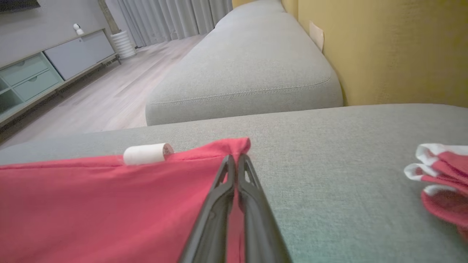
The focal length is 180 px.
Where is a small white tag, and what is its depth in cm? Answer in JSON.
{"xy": [146, 153], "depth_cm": 10.4}
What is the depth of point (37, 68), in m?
1.617
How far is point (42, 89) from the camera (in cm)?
166.2
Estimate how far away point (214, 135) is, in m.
0.266
